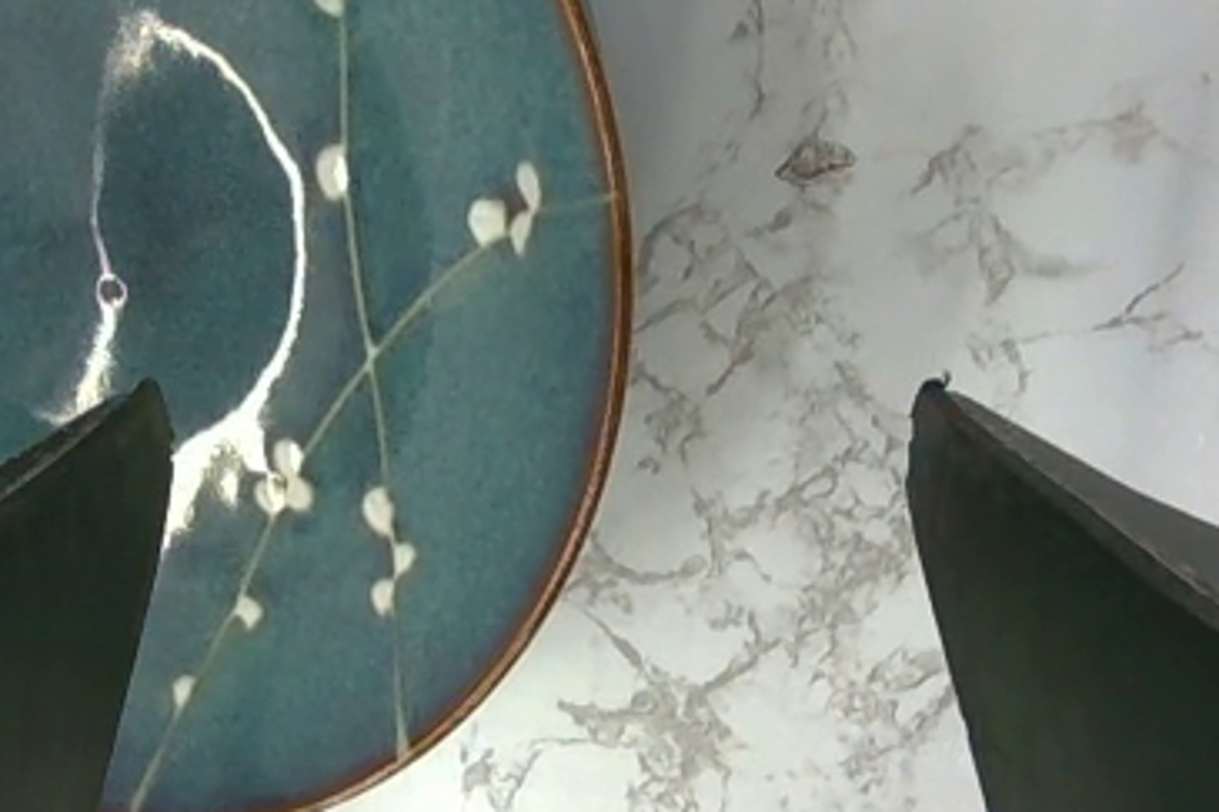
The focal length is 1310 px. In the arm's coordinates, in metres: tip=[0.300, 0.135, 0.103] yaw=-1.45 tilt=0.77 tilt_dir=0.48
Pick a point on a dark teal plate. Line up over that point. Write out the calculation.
Dark teal plate: pixel (71, 15)
Spot straight below the gripper: (622, 352)
Offset right in the picture ~ -0.107 m
Offset up in the picture ~ 0.048 m
Picture right, in the arm's axes = (cos(yaw), sin(yaw)) = (cos(-1.45), sin(-1.45)) = (0.121, -0.993)
Picture up, in the arm's axes = (-sin(yaw), cos(yaw)) = (0.993, 0.121)
Move = offset right * picture right + offset up * picture up = -0.107 * (0.121, -0.993) + 0.048 * (0.993, 0.121) = (0.035, 0.112) m
New position = tip + move = (0.300, 0.135) + (0.035, 0.112) = (0.335, 0.247) m
Distance to move = sqrt(0.035**2 + 0.112**2) = 0.117 m
Lined up to begin with (within 0.02 m)? 0.117 >= 0.02, so no
